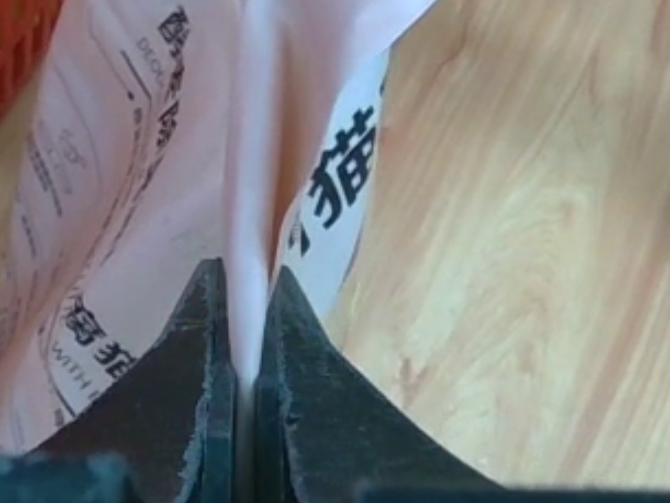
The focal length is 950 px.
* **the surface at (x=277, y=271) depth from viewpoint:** 12.3 centimetres
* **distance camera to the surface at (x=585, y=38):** 47.2 centimetres
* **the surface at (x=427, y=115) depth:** 44.4 centimetres
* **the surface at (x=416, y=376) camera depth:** 41.2 centimetres
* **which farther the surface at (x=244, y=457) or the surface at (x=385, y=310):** The surface at (x=385, y=310)
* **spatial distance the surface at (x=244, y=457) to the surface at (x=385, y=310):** 32.7 centimetres
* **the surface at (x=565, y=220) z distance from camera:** 44.4 centimetres
